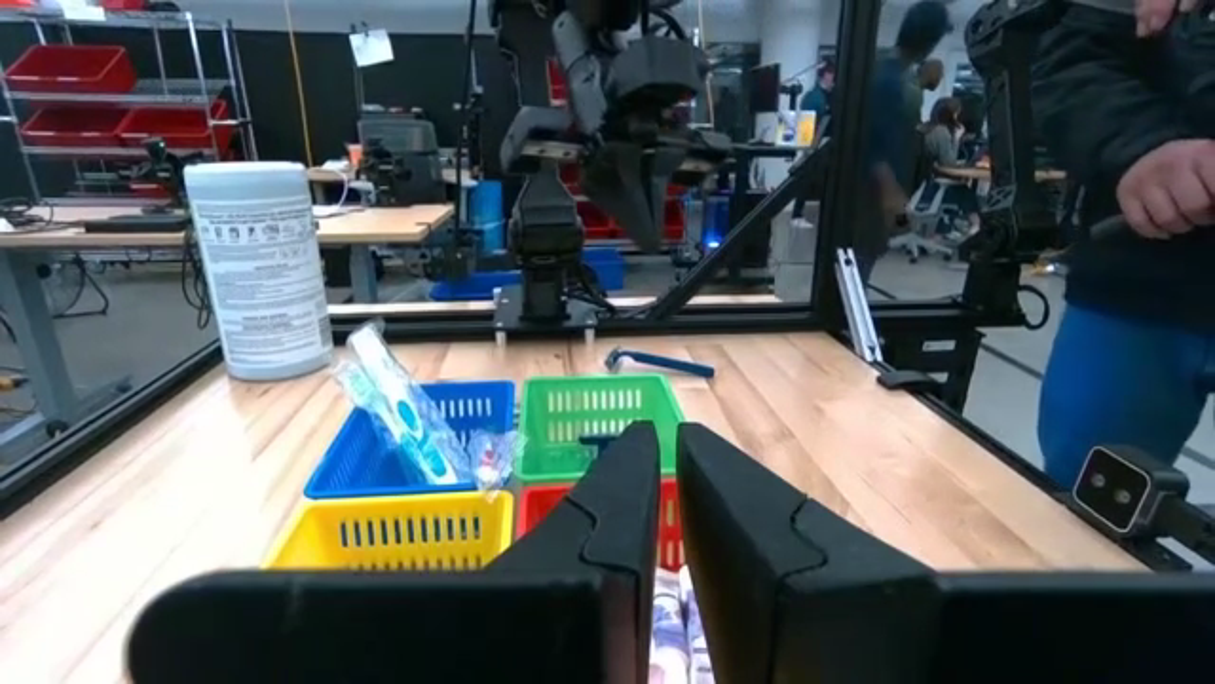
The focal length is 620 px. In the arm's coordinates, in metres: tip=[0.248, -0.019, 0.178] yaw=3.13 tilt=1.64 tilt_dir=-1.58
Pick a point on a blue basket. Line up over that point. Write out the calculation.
Blue basket: pixel (361, 472)
Spot straight below the gripper: below the picture
Offset right in the picture ~ -0.169 m
Offset up in the picture ~ 0.249 m
Picture right, in the arm's axes = (cos(yaw), sin(yaw)) = (cos(3.13), sin(3.13)) = (-1.000, 0.012)
Picture up, in the arm's axes = (-sin(yaw), cos(yaw)) = (-0.012, -1.000)
Move = offset right * picture right + offset up * picture up = -0.169 * (-1.000, 0.012) + 0.249 * (-0.012, -1.000) = (0.166, -0.251) m
Target = tip + move = (0.248, -0.019) + (0.166, -0.251) = (0.414, -0.270) m
Length of the move = sqrt(0.166**2 + (-0.251)**2) = 0.301 m
Lined up already (within 0.02 m)? 0.301 >= 0.02, so no
